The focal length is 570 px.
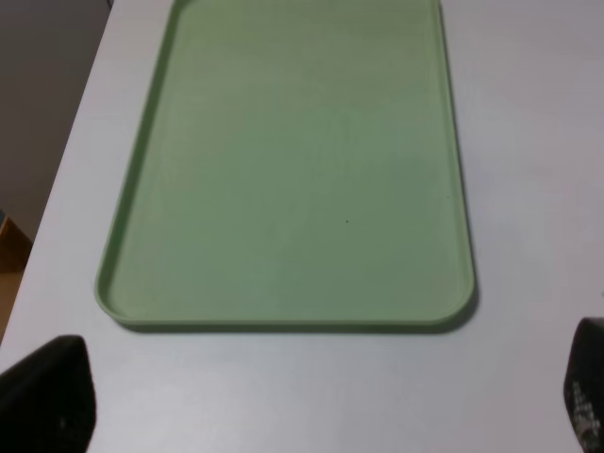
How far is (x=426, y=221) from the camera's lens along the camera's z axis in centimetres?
42.1

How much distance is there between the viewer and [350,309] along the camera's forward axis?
0.387 m

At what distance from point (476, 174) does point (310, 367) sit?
7.80 inches

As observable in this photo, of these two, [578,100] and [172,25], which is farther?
[172,25]

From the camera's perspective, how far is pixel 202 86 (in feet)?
1.724

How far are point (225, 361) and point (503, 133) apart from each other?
28.2cm

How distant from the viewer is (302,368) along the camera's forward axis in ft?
1.209

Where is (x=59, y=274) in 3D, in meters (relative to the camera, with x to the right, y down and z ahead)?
(-0.178, 0.037, 0.428)

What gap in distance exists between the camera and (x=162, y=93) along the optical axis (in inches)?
20.65

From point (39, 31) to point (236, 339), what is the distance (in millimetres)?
664

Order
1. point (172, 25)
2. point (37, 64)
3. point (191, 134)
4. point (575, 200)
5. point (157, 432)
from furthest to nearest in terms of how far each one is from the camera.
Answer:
point (37, 64), point (172, 25), point (191, 134), point (575, 200), point (157, 432)

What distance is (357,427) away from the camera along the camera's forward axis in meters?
0.345

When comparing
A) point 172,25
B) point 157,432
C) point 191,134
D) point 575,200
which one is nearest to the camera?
point 157,432

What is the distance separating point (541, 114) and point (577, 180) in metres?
0.070

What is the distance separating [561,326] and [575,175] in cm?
12.8

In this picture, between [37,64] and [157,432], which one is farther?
[37,64]

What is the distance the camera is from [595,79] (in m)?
0.488

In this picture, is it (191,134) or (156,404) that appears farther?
(191,134)

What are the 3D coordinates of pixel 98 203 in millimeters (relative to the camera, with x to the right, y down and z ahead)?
(-162, -17, 462)

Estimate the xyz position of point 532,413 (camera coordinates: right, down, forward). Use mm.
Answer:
(136, 111, 341)

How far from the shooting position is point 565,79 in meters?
0.491

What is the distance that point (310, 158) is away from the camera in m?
0.466

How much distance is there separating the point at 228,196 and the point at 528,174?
0.230 metres
